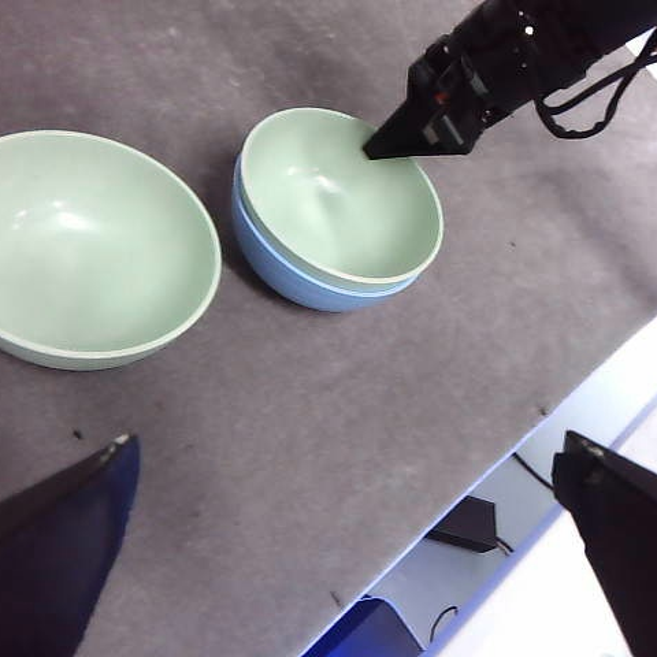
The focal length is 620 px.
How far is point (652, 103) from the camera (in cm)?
84.9
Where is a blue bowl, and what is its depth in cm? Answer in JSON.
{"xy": [275, 270], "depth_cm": 37.1}
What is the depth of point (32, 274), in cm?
34.4
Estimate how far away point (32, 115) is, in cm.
40.3
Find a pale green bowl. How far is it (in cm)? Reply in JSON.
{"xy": [71, 249], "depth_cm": 36.1}
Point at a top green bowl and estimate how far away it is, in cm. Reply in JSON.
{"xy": [357, 218], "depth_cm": 46.0}
